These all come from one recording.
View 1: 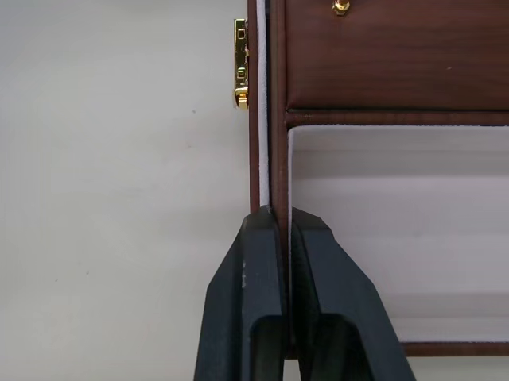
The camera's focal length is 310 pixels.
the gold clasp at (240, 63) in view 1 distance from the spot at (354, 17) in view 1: 40 mm
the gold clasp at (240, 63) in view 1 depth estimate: 109 mm
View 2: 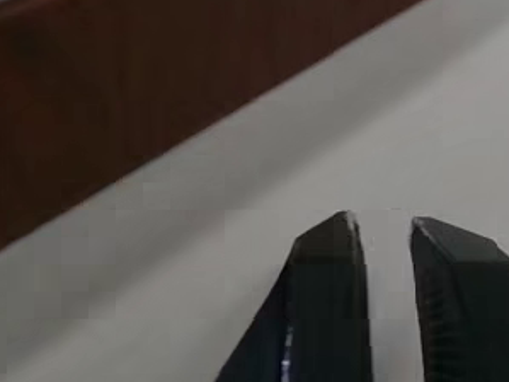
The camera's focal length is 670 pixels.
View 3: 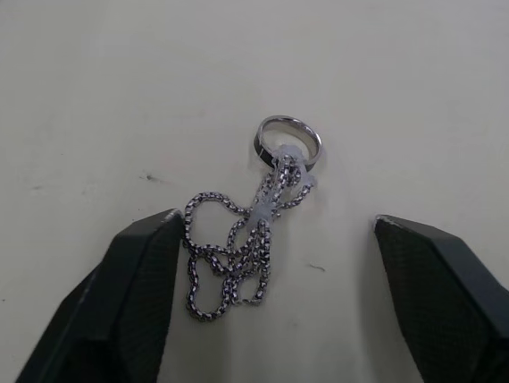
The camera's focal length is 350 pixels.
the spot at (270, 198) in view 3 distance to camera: 103 mm
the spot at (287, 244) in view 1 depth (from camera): 80 mm
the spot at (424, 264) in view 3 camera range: 77 mm
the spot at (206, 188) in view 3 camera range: 110 mm
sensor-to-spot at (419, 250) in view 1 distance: 109 mm
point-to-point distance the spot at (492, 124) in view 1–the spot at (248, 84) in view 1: 74 mm
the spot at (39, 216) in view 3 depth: 101 mm
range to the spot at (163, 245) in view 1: 156 mm
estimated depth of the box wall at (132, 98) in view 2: 119 mm
